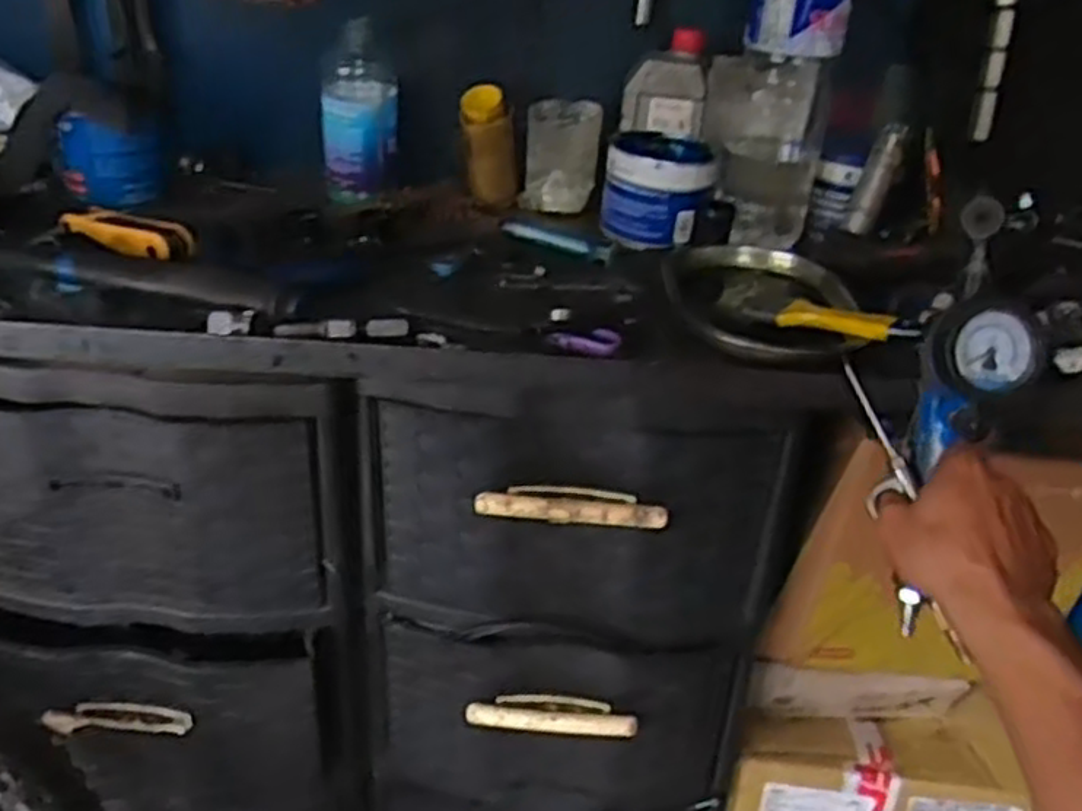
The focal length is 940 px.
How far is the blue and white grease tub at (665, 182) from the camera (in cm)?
91.1
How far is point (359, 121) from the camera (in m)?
0.911
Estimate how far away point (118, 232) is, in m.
0.793
